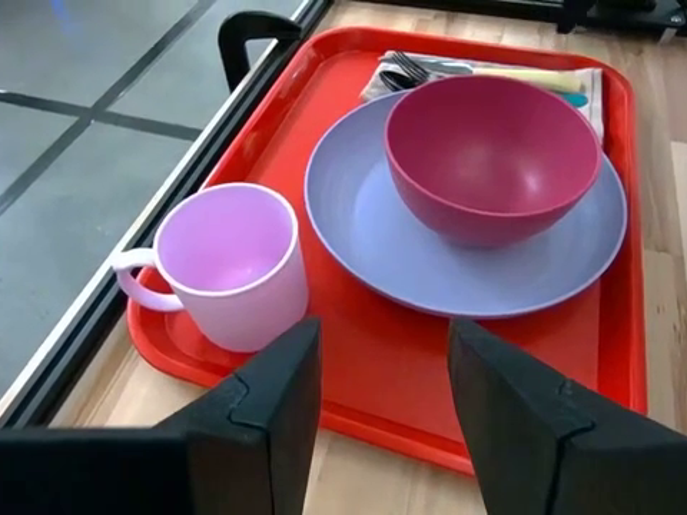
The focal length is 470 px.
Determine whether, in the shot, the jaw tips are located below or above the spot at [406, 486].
above
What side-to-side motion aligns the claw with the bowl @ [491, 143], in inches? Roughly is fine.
right 4
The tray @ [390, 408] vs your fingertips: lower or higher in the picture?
lower
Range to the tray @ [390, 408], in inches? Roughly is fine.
12
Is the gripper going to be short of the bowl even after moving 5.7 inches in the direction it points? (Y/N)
Y
